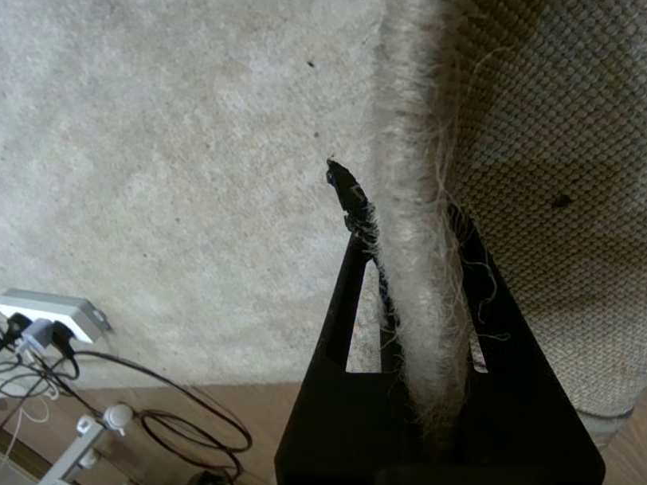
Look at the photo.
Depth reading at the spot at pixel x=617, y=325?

Measured from the camera, the spot at pixel x=617, y=325 is 17.3 cm away.

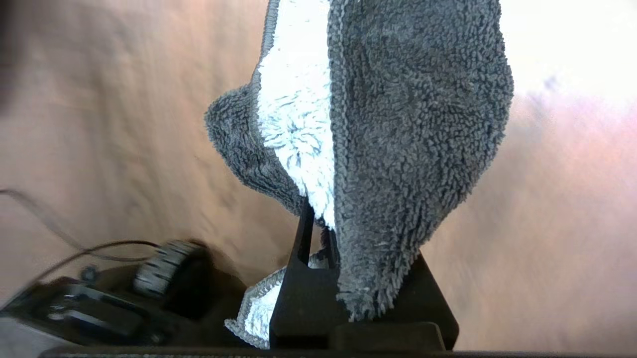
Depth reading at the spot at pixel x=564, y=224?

Measured from the camera, the spot at pixel x=564, y=224 is 41.7 cm away.

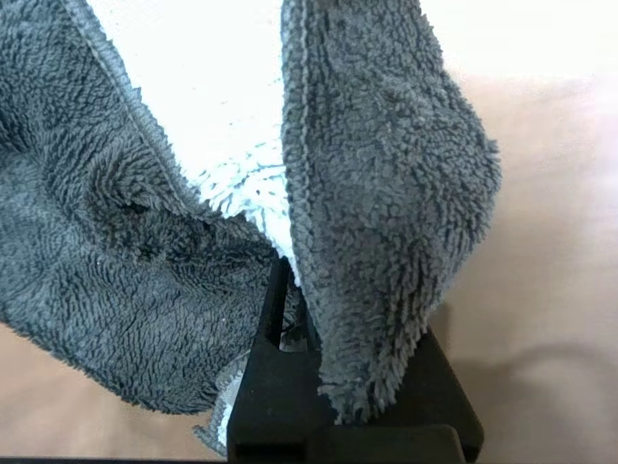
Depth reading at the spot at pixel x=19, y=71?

Measured from the camera, the spot at pixel x=19, y=71 is 11.0 cm away.

